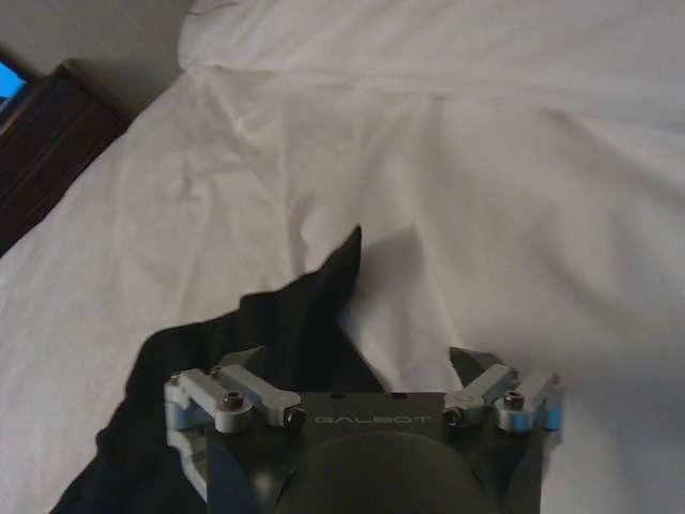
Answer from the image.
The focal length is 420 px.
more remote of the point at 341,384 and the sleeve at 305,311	the sleeve at 305,311
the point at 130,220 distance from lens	28.2 inches
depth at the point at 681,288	7.4 inches
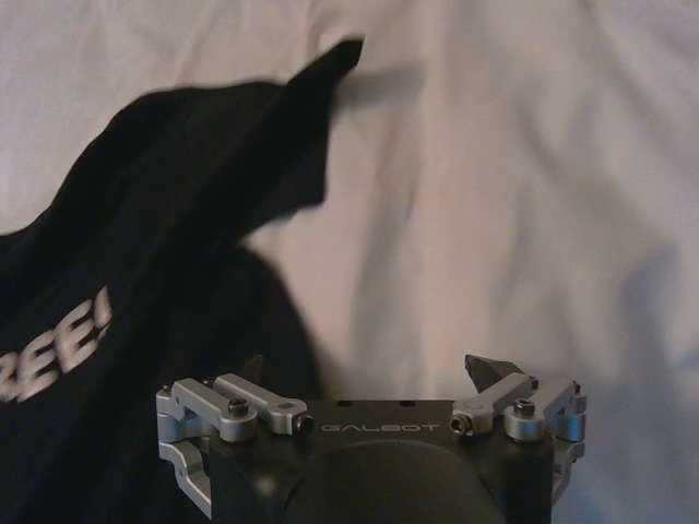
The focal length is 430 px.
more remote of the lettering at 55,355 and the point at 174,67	the point at 174,67
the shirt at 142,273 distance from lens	13.1 inches
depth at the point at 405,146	12.5 inches
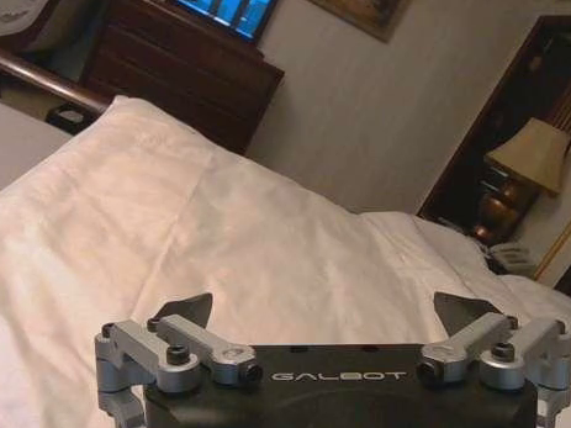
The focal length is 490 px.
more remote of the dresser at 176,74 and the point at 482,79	the point at 482,79
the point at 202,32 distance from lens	117.4 inches
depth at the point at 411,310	49.1 inches
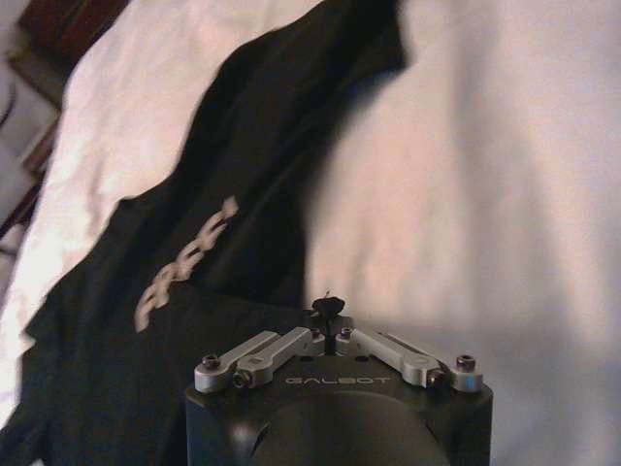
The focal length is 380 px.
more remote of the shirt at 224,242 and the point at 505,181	the shirt at 224,242
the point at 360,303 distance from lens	10.4 inches
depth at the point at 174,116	24.1 inches
